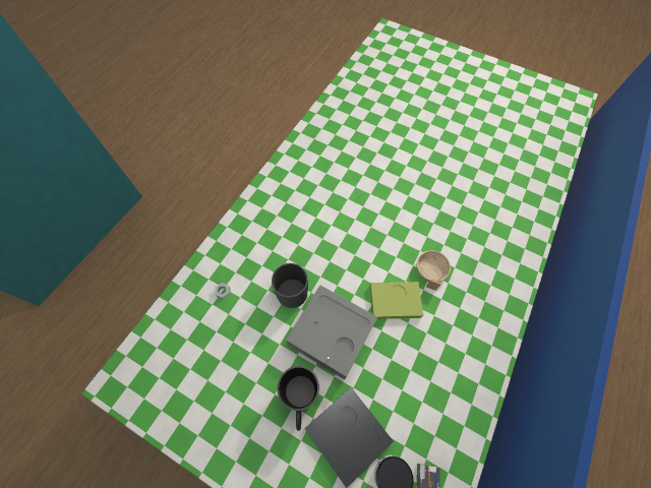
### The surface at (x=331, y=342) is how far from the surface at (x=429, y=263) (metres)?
~0.392 m

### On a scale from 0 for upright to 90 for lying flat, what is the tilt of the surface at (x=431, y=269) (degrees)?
~90 degrees

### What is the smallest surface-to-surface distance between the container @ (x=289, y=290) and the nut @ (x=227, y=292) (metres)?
~0.130 m

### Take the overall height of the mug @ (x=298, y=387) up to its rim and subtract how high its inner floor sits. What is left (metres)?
~0.110 m

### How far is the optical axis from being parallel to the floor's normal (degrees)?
~26 degrees

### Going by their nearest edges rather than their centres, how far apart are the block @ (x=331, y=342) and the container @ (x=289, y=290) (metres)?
~0.021 m

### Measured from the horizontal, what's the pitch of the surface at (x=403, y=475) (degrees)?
~0 degrees

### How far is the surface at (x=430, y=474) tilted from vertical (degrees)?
~90 degrees

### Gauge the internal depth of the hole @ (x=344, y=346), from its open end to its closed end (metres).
~0.009 m

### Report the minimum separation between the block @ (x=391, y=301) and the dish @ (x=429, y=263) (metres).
~0.020 m

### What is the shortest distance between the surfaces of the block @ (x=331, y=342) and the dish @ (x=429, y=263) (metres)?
~0.193 m

